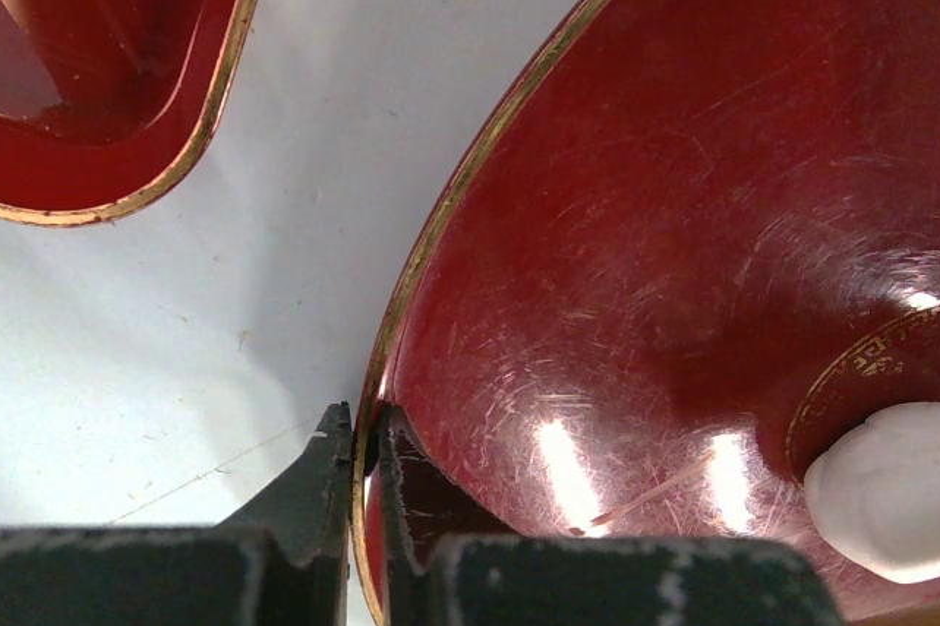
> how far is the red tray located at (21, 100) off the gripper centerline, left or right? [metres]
left: 0.06
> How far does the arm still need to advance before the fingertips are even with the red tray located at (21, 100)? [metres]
0.02
